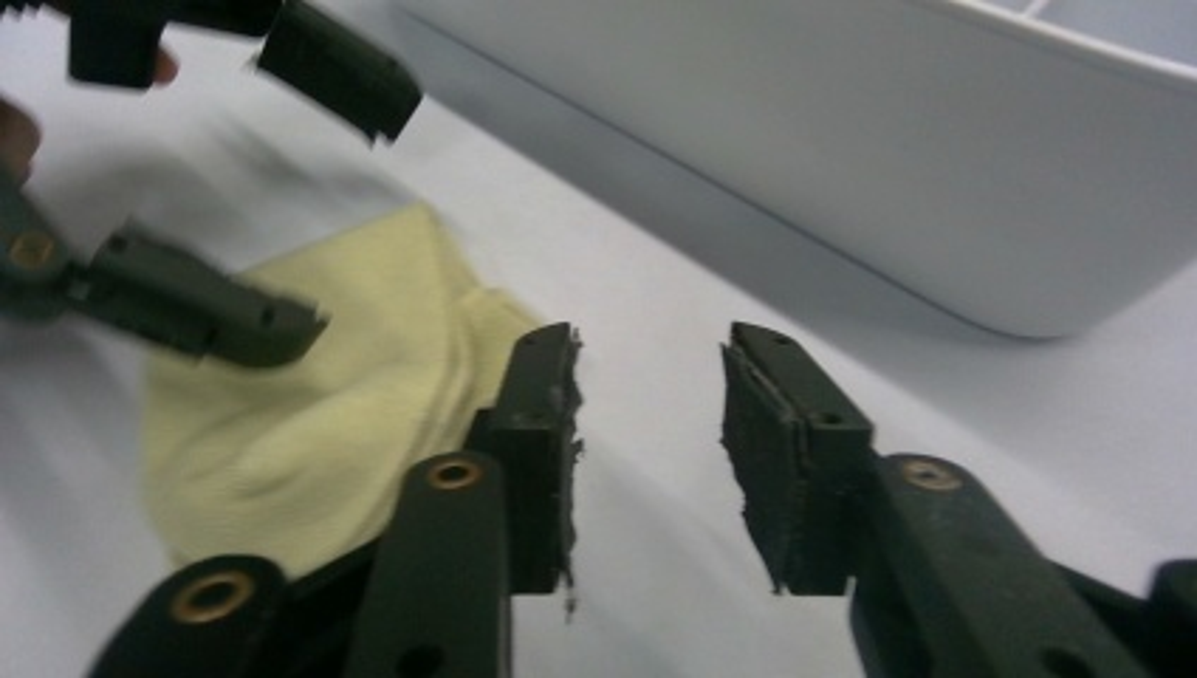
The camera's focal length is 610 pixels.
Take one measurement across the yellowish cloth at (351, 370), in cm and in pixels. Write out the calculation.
True size: about 9.1 cm
Edges: (162, 533), (466, 272)
Size in pixels = sqrt((466 - 162)^2 + (533 - 272)^2) = 401 px
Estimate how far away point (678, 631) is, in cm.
12.7
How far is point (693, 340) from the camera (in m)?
0.164
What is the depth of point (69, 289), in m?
0.106
